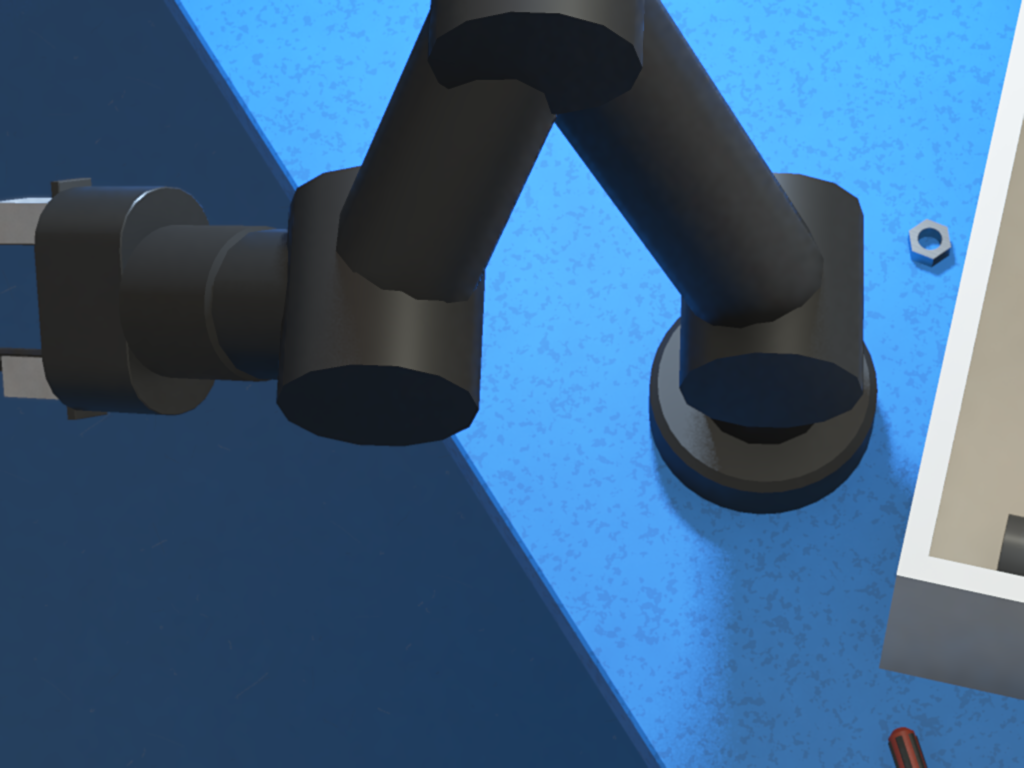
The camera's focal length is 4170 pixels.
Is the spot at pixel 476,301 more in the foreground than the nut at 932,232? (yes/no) yes
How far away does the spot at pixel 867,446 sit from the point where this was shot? 2.0 meters.
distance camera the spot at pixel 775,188 Around 1.8 meters.
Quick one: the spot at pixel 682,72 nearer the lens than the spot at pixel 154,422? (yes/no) yes
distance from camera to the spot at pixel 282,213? I'd estimate 3.0 meters.
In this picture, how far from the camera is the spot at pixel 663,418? About 2.0 meters from the camera.
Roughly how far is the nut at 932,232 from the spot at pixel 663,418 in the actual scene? Roughly 0.2 meters in a straight line.
